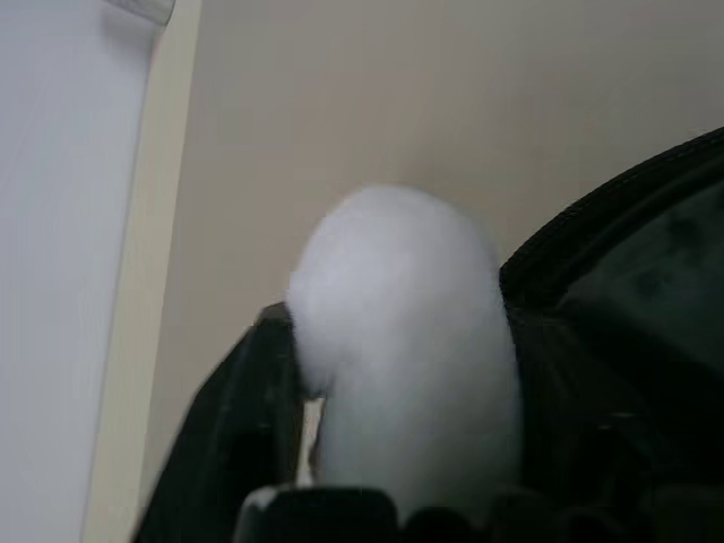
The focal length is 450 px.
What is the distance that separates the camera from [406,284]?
7.2cm

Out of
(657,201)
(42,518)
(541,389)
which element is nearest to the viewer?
(541,389)

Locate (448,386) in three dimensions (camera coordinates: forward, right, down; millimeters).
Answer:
(68, 13, 17)

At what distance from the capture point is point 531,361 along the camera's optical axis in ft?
0.220

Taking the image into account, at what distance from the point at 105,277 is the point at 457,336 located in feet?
1.931

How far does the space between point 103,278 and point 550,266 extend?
585 millimetres

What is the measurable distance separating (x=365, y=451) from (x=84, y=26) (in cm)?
70.0

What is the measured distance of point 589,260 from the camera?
0.304 ft

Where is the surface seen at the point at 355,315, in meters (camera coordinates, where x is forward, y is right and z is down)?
(0.073, -0.001, 0.007)

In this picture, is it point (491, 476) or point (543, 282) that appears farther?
point (543, 282)

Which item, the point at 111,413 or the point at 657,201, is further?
the point at 111,413

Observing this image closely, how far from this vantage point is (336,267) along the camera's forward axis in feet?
0.251

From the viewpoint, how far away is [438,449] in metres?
0.065

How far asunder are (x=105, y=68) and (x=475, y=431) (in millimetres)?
682

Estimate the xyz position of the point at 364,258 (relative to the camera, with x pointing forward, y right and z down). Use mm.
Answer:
(75, 0, -3)

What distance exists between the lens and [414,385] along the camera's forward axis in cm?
6.8

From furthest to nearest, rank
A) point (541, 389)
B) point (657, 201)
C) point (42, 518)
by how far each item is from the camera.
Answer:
point (42, 518) > point (657, 201) > point (541, 389)

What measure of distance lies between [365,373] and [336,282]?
1.6cm

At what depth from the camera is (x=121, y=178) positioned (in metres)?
0.574

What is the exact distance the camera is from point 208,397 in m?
0.067

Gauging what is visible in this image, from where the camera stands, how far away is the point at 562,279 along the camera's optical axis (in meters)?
0.093

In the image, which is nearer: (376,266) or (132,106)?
(376,266)
